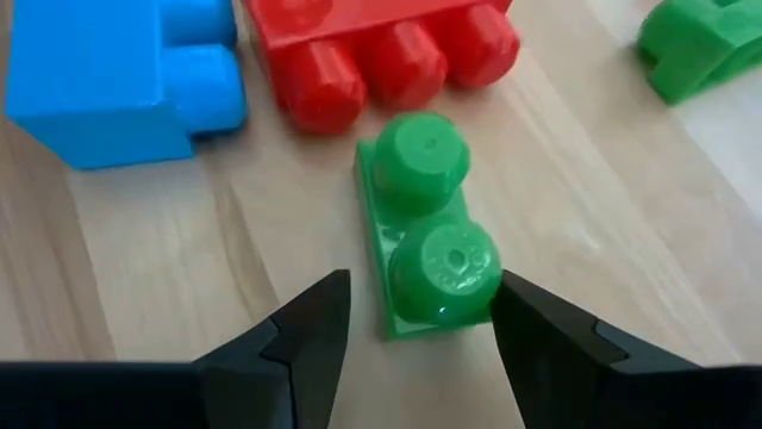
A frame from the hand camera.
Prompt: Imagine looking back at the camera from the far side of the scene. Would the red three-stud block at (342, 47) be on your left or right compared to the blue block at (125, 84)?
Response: left

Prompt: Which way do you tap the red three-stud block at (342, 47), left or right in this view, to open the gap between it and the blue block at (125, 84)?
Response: right

